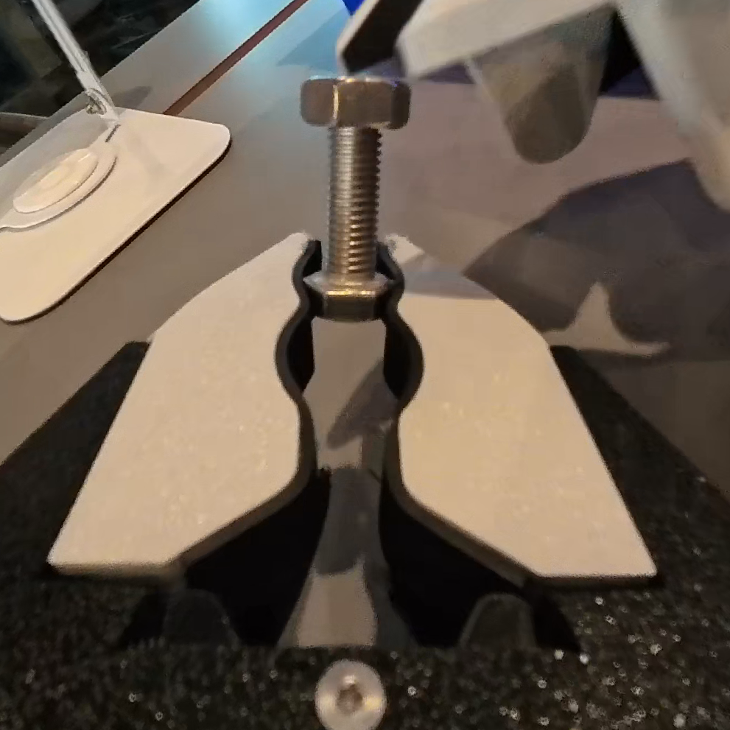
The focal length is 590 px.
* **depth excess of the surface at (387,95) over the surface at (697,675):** 3.1 cm
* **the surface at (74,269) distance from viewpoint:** 31.0 cm
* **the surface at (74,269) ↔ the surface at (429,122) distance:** 20.3 cm
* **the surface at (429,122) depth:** 28.6 cm
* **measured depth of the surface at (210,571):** 6.8 cm
